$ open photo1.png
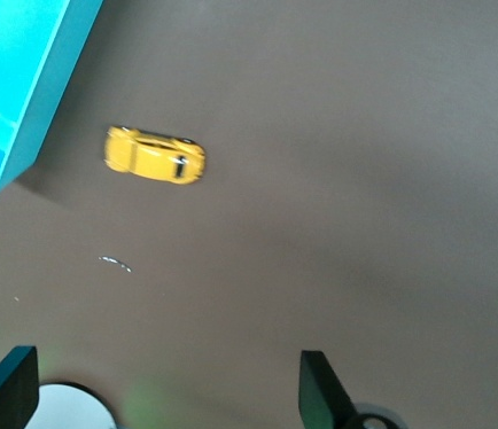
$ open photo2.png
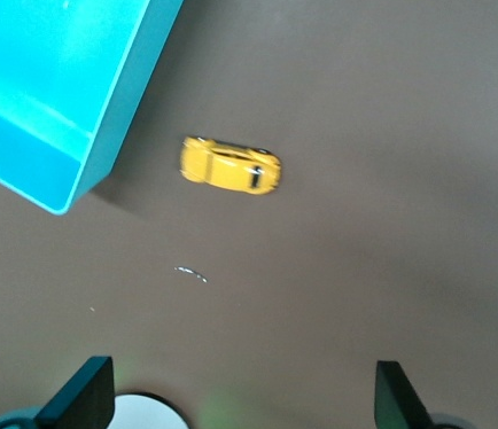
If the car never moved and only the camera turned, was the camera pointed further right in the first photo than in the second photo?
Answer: Yes
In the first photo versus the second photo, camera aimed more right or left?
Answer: Right
